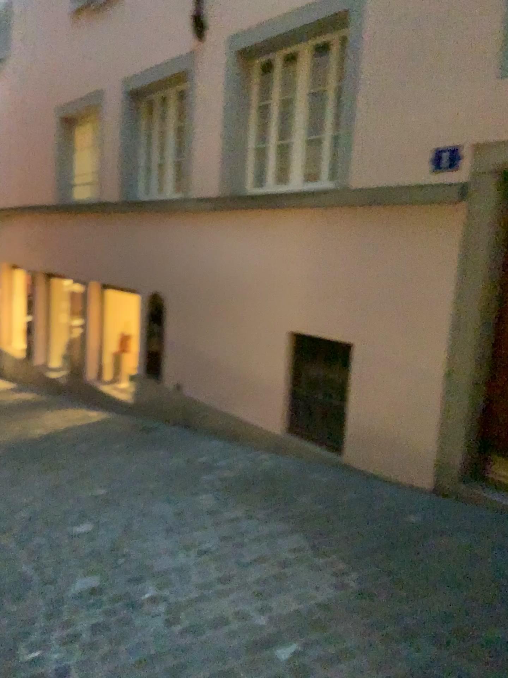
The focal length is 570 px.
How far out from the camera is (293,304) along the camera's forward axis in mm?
4906

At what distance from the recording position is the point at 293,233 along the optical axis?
4.86 metres

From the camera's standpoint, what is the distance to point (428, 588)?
8.63 ft

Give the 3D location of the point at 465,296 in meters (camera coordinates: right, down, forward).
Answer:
(1.38, -0.23, 3.69)

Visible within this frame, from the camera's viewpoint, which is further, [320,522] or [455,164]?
[455,164]

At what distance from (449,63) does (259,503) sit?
315cm

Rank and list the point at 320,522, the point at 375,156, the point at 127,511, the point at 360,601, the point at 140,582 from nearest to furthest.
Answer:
1. the point at 360,601
2. the point at 140,582
3. the point at 320,522
4. the point at 127,511
5. the point at 375,156

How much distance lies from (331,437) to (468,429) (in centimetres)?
117

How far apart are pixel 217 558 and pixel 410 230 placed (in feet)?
8.25

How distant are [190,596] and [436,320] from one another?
7.76 feet

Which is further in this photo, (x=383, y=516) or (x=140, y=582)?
(x=383, y=516)

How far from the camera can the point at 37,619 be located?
2.41 meters

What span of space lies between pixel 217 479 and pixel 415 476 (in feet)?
4.78

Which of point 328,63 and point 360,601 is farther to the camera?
point 328,63

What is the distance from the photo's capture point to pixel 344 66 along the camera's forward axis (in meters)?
4.57

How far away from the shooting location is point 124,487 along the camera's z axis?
4.17 metres

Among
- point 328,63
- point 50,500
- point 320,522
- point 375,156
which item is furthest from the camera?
point 328,63

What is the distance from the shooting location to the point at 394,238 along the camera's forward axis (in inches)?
161

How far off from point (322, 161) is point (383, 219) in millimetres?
1024

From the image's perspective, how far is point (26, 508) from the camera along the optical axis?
380 centimetres

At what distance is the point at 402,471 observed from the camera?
13.4ft

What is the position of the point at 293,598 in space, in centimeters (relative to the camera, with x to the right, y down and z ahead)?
(18, 120, 255)

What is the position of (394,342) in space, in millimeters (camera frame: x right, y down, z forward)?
(1025, 73, 4125)
